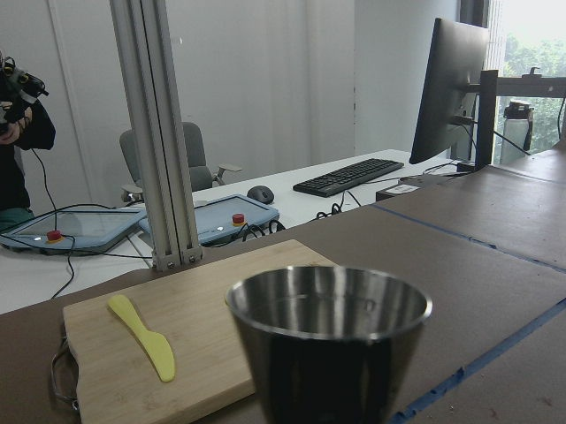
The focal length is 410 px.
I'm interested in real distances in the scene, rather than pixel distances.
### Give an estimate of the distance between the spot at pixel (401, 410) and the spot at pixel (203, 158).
Approx. 206.1cm

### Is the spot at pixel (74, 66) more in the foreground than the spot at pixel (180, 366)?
No

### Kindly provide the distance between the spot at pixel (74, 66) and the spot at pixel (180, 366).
Approx. 219.7cm

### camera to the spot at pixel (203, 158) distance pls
Approx. 227.4cm

